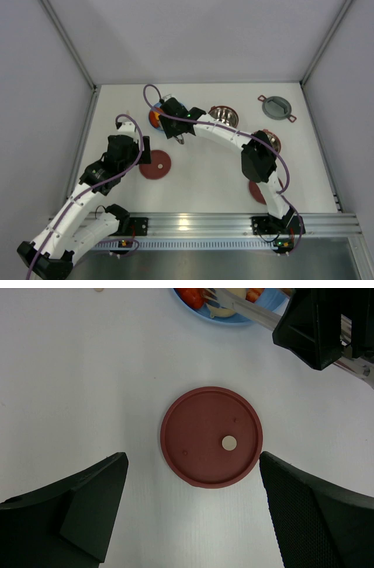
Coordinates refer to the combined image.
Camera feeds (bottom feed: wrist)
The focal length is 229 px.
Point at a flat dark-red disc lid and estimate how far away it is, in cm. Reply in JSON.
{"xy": [201, 422], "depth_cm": 33.3}
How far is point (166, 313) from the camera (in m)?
0.352
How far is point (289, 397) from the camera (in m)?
0.343
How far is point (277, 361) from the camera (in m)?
0.348
